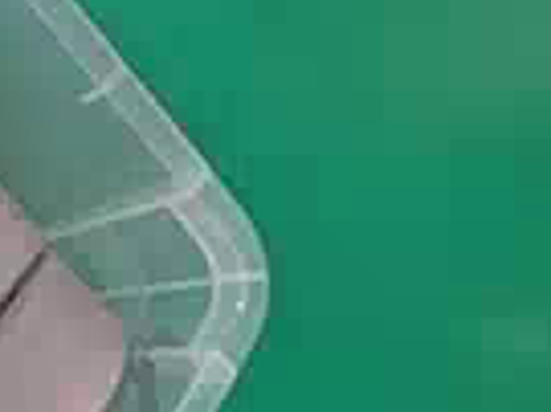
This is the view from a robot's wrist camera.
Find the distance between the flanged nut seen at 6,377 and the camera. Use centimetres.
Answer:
29.8 cm.
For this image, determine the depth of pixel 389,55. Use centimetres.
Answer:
64.9 cm.
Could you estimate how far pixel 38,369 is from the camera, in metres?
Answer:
0.305 m.
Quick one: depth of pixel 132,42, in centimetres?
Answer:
49.4 cm.
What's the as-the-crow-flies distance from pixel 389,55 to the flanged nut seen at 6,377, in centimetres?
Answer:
42.6 cm.
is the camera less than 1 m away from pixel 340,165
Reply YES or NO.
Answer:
YES.
